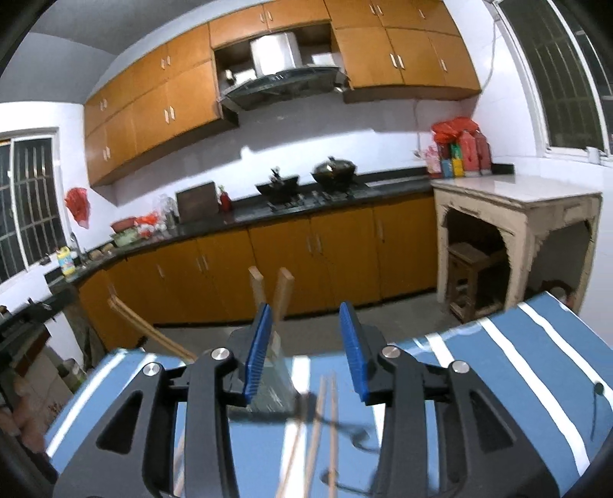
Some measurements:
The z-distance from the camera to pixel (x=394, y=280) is 1.50 meters.
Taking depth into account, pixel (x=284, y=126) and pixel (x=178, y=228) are 1.21 meters apart.
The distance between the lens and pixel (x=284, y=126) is 1.74 meters.
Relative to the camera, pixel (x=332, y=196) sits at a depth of 1.50 meters.
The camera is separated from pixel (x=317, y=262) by 1.47 meters.
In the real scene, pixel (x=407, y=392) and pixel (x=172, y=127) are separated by 1.96 meters, point to point.
